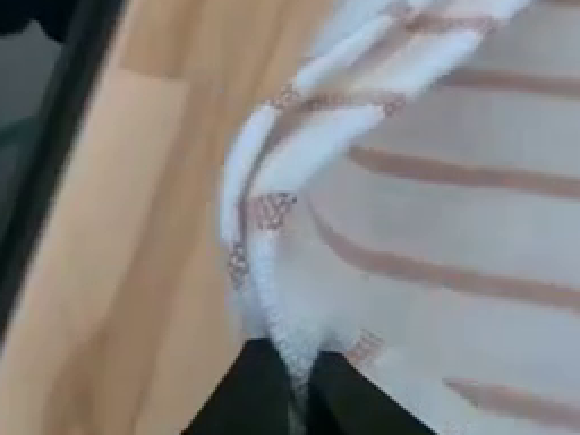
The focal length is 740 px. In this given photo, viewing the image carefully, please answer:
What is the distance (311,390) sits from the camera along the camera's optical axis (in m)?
0.091

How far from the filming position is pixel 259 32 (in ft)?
0.845

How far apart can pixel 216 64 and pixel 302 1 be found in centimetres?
3.7

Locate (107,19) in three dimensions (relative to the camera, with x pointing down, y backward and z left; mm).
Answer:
(-74, -274, 69)

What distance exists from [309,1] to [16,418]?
172 millimetres

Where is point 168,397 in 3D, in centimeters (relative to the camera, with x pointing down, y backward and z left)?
(5.6, -22.2, 3.8)

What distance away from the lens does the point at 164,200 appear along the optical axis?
0.801 ft

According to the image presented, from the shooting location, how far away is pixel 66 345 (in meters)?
0.234

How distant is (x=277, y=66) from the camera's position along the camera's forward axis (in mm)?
252

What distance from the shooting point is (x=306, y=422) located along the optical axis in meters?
0.091

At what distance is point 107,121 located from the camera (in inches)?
10.19

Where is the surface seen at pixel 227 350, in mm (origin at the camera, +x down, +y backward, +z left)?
(41, -223, 20)

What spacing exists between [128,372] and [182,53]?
0.114 metres

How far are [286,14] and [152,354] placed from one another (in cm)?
12.5

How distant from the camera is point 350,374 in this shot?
9.4cm

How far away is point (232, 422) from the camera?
0.253 ft

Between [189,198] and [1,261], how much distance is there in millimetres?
72

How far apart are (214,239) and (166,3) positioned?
0.095 meters
